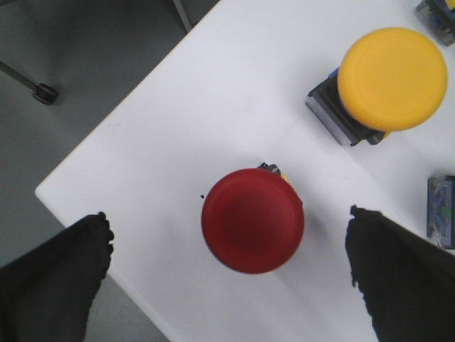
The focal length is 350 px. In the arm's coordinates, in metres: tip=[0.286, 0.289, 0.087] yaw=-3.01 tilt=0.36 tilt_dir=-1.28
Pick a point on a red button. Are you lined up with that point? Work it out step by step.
Red button: at (252, 210)
Spot straight below the gripper: (228, 246)
Offset right in the picture ≈ 0.009 m
Offset up in the picture ≈ 0.013 m
Picture right, in the arm's axes = (cos(yaw), sin(yaw)) = (cos(-3.01), sin(-3.01)) = (-0.991, -0.131)
Picture up, in the arm's axes = (-sin(yaw), cos(yaw)) = (0.131, -0.991)
Move = offset right × picture right + offset up × picture up = 0.009 × (-0.991, -0.131) + 0.013 × (0.131, -0.991) = (-0.007, -0.014) m
Goal = tip + move = (0.286, 0.289) + (-0.007, -0.014) = (0.279, 0.275) m
Length of the move = √((-0.007)² + (-0.014)²) = 0.016 m
Lined up (within 0.02 m)? 0.016 < 0.02, so yes
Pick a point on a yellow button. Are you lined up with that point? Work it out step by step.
Yellow button: at (392, 74)
Spot straight below the gripper: (228, 246)
Offset right in the picture ≈ 0.057 m
Offset up in the picture ≈ 0.064 m
Picture right, in the arm's axes = (cos(yaw), sin(yaw)) = (cos(-3.01), sin(-3.01)) = (-0.991, -0.131)
Picture up, in the arm's axes = (-sin(yaw), cos(yaw)) = (0.131, -0.991)
Move = offset right × picture right + offset up × picture up = 0.057 × (-0.991, -0.131) + 0.064 × (0.131, -0.991) = (-0.048, -0.071) m
Goal = tip + move = (0.286, 0.289) + (-0.048, -0.071) = (0.238, 0.218) m
Length of the move = √((-0.048)² + (-0.071)²) = 0.086 m
Lined up (within 0.02 m)? 0.086 ≥ 0.02, so no
